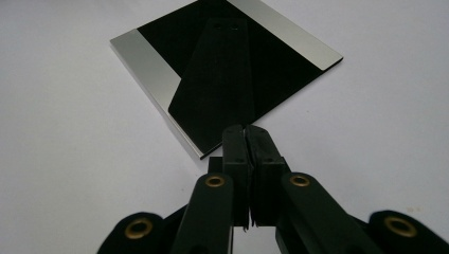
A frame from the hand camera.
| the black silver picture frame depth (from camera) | 21.4 cm. |
